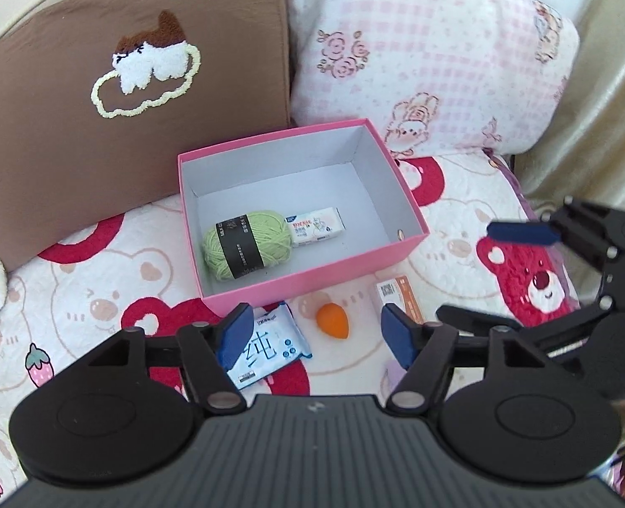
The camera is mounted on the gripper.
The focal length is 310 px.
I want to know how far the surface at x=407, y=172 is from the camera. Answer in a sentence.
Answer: The distance from the camera to the surface at x=407, y=172 is 54.7 cm.
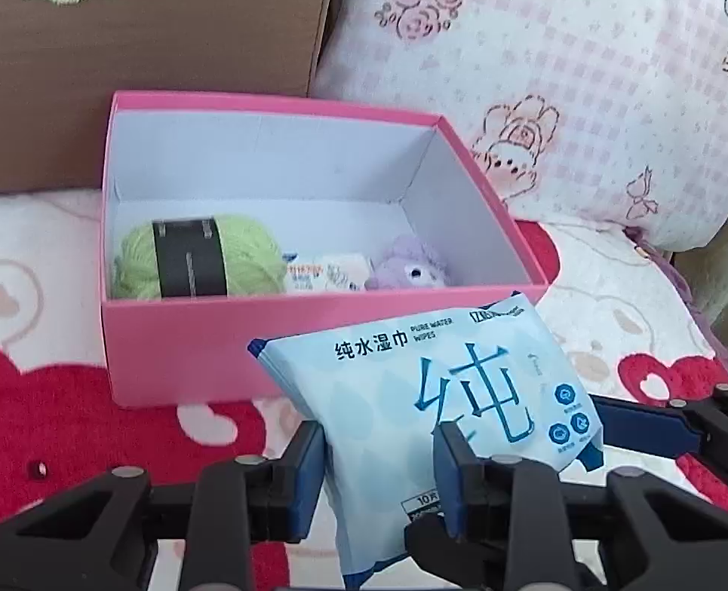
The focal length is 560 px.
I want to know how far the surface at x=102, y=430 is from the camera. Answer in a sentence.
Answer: The distance from the camera to the surface at x=102, y=430 is 32.1 cm.
